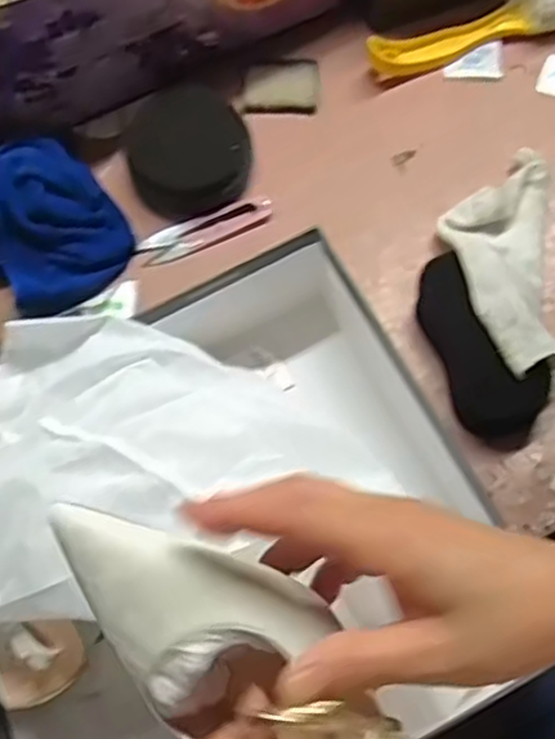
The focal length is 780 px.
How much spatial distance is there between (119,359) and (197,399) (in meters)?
0.054

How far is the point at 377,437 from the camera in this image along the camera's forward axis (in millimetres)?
532

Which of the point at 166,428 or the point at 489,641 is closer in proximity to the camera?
the point at 489,641

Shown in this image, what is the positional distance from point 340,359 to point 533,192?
0.636 ft

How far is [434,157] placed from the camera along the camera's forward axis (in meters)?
0.623

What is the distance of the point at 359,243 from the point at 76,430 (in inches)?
10.80

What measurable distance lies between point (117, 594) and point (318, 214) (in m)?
0.381

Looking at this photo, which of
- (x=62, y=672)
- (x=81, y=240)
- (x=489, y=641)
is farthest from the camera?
(x=81, y=240)

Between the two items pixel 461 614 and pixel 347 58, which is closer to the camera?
pixel 461 614

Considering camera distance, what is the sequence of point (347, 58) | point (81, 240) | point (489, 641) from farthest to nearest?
point (347, 58), point (81, 240), point (489, 641)

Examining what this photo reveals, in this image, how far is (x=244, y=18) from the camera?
0.637 metres

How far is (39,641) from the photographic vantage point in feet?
1.315

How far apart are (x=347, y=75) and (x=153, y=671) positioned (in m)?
0.513

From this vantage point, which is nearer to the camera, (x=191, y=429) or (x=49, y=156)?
(x=191, y=429)

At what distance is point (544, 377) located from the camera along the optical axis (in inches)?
20.40

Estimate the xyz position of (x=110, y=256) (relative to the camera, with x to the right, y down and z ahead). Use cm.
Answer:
(-12.2, -8.0, 59.8)

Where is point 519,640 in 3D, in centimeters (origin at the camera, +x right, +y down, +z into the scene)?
(8.3, 9.3, 25.5)

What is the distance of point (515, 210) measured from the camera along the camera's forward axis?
0.583 meters

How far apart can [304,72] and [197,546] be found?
46.4 centimetres

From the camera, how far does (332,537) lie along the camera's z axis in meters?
0.275

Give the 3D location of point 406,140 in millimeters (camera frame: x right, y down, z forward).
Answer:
(102, -175, 631)

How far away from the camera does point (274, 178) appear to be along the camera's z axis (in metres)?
0.618

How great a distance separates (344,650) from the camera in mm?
259
